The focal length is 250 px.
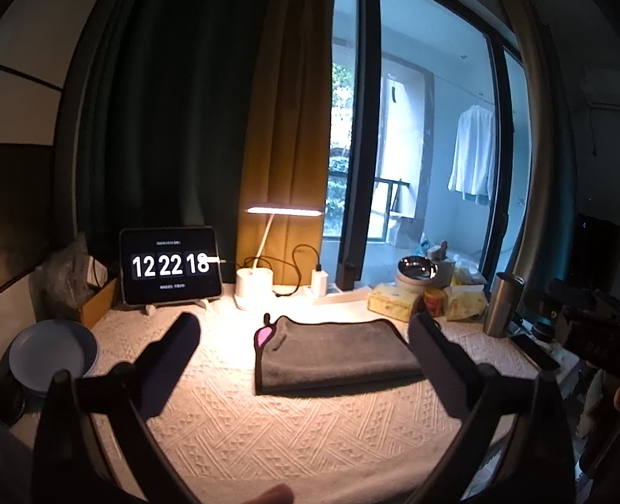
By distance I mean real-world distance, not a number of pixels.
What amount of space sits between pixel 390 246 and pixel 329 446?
2.306 meters

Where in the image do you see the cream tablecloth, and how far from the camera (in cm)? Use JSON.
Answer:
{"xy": [263, 432], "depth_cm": 26.2}

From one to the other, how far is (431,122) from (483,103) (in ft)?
2.003

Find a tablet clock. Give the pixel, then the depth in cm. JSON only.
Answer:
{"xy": [171, 265], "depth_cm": 52.4}

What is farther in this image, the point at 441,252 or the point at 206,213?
the point at 441,252

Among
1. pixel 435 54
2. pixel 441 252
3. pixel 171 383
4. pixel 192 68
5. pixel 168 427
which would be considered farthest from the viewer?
pixel 435 54

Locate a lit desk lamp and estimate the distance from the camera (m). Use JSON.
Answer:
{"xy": [254, 294], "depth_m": 0.604}

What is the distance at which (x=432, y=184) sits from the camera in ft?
7.355

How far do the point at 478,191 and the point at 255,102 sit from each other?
6.008ft

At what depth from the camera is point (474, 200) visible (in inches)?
70.35

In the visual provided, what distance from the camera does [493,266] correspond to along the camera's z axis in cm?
107.7

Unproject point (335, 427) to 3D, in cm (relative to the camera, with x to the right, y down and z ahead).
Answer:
(3.7, 23.9, 28.3)

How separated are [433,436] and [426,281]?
429 mm

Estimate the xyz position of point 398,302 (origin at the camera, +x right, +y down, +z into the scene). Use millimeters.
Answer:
(213, 122, 570)

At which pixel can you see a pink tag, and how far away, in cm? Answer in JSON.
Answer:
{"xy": [263, 335], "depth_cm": 47.7}

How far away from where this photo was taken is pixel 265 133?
1.758 feet

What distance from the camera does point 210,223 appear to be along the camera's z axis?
0.603 metres

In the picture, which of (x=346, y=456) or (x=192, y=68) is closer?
(x=346, y=456)

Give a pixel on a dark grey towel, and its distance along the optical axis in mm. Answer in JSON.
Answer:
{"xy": [333, 355], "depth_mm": 426}

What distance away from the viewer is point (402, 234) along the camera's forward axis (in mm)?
2431

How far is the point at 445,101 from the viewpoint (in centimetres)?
187.0

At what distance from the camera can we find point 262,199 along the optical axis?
59.2 centimetres
